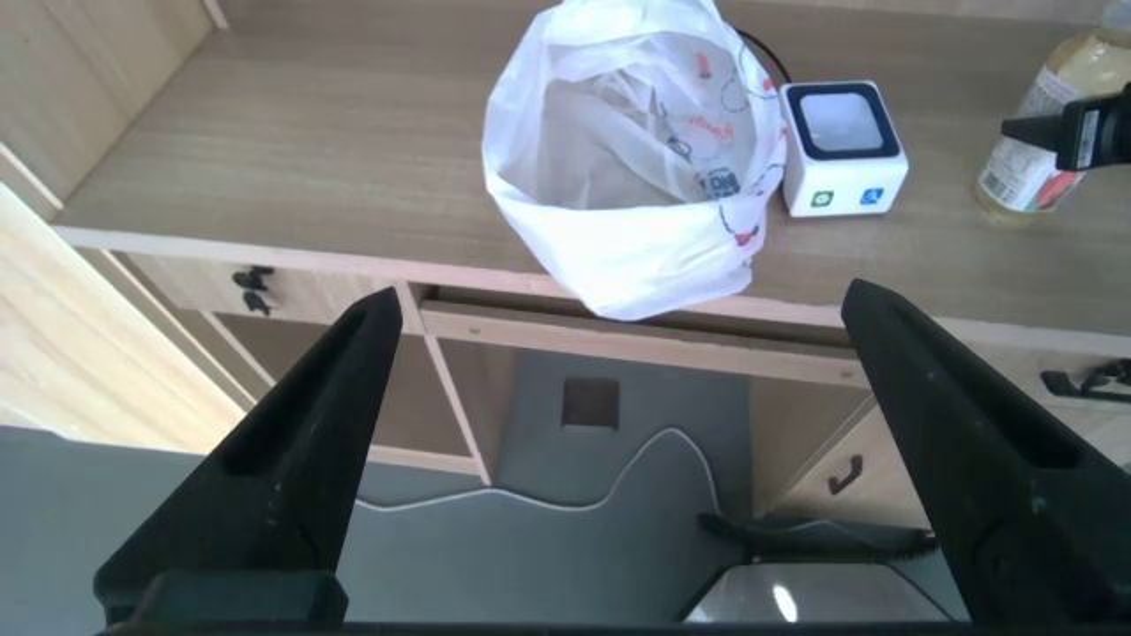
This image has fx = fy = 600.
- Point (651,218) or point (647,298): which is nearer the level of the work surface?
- Point (647,298)
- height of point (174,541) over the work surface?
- About 0.302 metres
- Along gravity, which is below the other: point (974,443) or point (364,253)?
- Point (364,253)
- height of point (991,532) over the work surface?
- About 0.296 metres
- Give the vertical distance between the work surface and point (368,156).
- About 0.000 metres
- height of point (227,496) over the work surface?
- About 0.299 metres
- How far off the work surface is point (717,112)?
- About 0.031 metres
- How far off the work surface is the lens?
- About 0.380 metres
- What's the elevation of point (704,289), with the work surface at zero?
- About 0.035 metres
